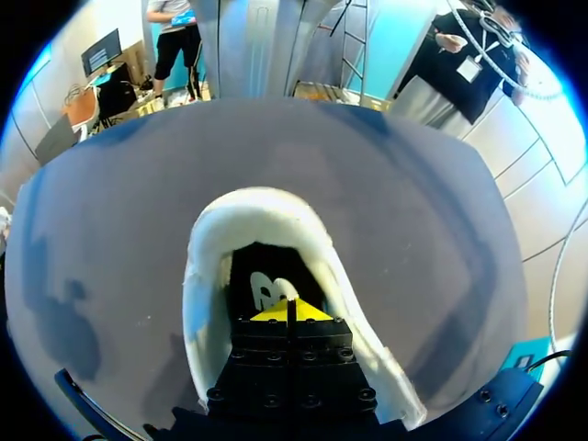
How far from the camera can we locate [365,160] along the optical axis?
0.811ft

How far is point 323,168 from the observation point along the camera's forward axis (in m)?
0.23

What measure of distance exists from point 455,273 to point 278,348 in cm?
27.6

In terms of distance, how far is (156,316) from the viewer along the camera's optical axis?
0.427 ft

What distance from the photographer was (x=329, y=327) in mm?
76

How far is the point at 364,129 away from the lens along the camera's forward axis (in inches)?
11.10

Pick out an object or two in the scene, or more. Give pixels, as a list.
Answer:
- dark insole (243,268)
- white heel collar (257,205)

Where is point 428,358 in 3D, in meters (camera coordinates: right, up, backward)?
(0.164, -0.161, -0.148)

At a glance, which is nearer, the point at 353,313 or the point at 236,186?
the point at 353,313

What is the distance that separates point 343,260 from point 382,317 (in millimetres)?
74

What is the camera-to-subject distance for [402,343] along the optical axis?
155 millimetres

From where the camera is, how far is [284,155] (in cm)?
22.4

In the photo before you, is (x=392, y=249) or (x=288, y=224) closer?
(x=288, y=224)

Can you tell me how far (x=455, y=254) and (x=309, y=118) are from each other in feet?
1.00

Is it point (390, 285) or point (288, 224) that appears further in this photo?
point (390, 285)

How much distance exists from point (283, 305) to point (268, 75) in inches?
24.26

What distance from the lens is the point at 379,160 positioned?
0.25 m

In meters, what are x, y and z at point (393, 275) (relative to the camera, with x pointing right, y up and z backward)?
(0.109, -0.054, -0.185)
